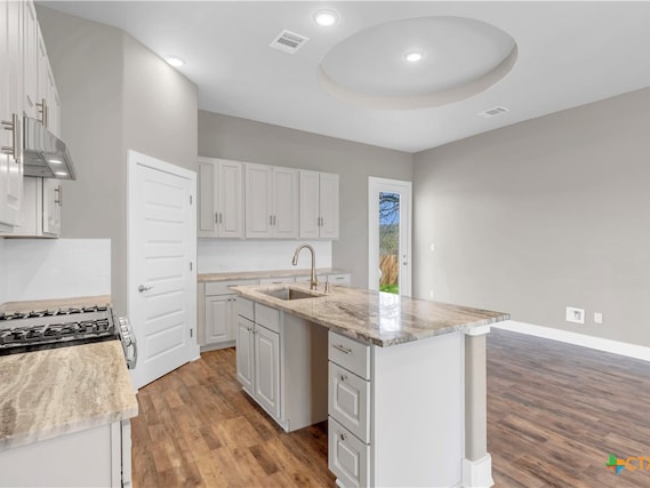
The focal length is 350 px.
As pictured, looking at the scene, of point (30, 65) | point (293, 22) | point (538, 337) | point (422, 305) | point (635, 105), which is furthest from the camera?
point (538, 337)

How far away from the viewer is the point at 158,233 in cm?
328

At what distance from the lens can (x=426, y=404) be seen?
5.52ft

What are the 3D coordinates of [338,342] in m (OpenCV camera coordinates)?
(0.07, 0.50, 1.76)

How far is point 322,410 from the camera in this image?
2.46 meters

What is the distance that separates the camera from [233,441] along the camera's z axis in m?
2.25

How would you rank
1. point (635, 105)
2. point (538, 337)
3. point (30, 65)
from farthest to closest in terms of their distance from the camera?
point (538, 337), point (635, 105), point (30, 65)

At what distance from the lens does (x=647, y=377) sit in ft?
10.5

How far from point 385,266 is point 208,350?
3.45 metres

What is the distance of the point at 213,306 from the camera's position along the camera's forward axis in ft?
13.4

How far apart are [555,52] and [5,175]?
383cm

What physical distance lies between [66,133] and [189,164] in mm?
1165

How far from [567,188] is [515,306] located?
1750mm

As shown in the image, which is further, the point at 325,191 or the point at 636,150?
the point at 325,191

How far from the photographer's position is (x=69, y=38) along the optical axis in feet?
8.82

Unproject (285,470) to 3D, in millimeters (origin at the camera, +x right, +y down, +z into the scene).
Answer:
(-222, 1265, 1956)

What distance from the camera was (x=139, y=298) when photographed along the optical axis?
305 centimetres

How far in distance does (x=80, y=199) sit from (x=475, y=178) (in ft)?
16.9

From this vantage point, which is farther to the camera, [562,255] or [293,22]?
[562,255]

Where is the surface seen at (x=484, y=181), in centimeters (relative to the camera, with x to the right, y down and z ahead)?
(250, -98, 534)

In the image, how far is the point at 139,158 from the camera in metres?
3.03

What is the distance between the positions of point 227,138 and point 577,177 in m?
4.53
